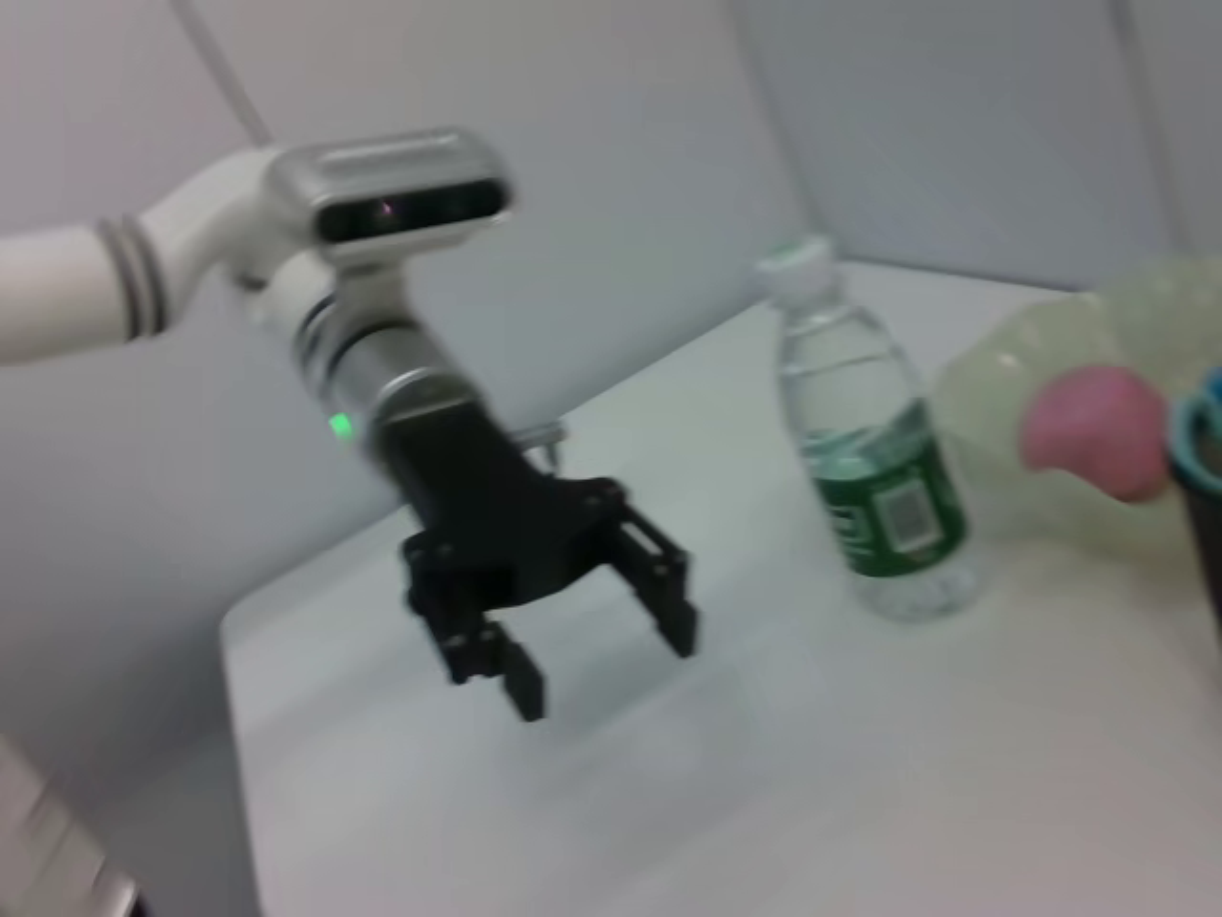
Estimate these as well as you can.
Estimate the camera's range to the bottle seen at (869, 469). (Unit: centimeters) 49.0 cm
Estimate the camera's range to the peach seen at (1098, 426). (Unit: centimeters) 51.5 cm
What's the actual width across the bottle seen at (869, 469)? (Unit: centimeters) 5.9 cm
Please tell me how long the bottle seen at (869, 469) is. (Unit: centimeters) 17.9 cm
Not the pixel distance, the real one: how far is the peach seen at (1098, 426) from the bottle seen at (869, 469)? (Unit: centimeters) 11.0 cm
